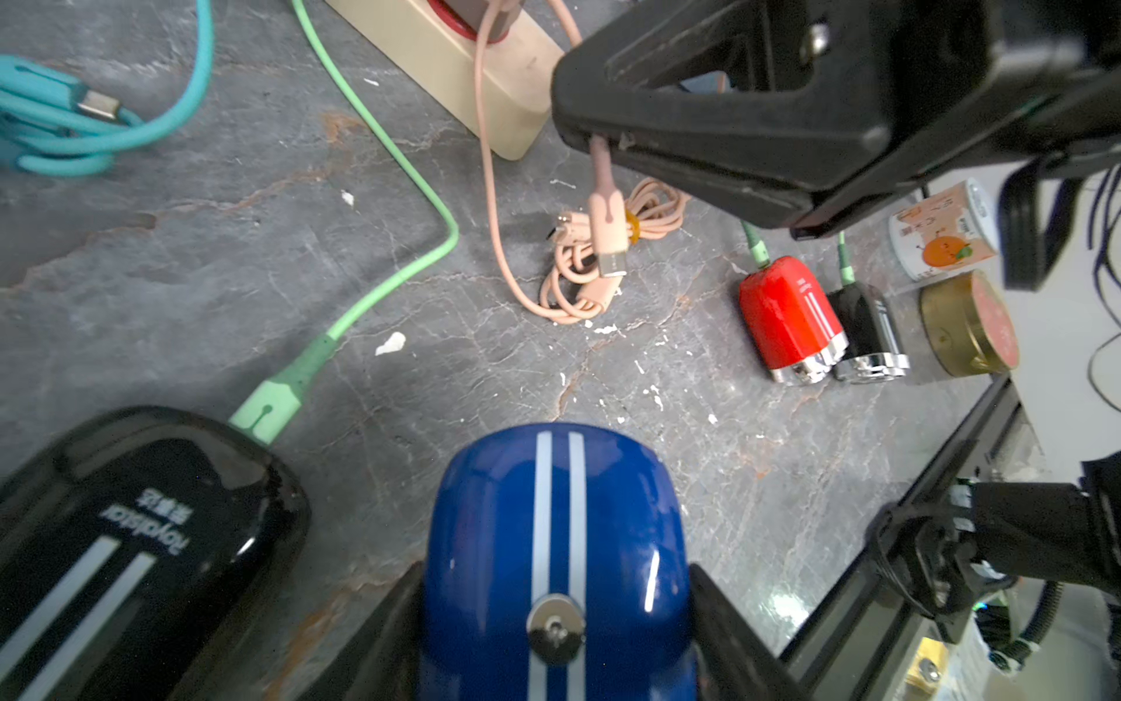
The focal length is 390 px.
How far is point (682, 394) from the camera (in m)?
0.208
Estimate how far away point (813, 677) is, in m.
0.207
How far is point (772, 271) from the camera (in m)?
0.234
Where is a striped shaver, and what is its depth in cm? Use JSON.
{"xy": [554, 545], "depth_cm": 7.2}
